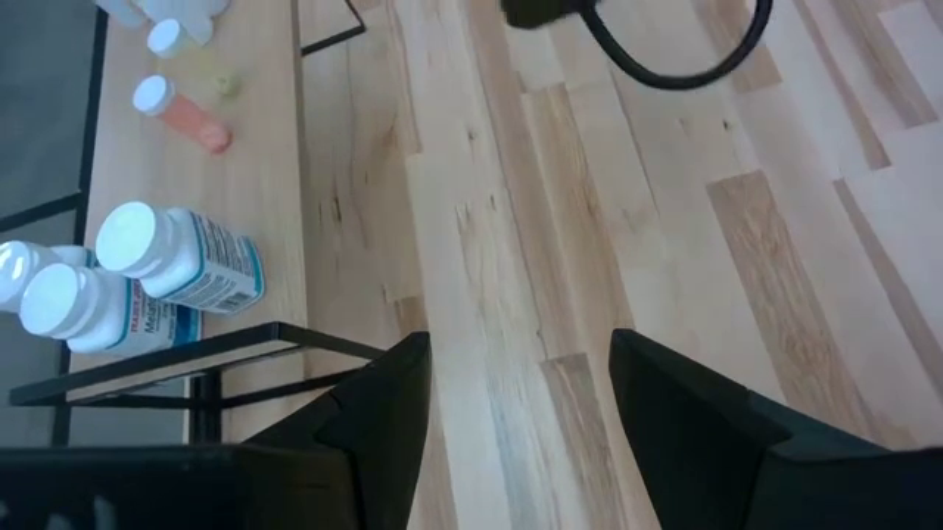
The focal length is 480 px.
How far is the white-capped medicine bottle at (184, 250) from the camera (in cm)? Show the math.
True size ≈ 5.2 cm
Opposite edges: (169, 301), (196, 214)
Apparent size = √((196 − 169)² + (301 − 214)²) = 91 px
Depth = focal length × true size / apparent size = 480 × 5.2 / 91 = 27.4 cm
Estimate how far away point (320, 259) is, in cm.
48.8
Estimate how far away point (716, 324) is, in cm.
37.2
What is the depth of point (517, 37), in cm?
50.1
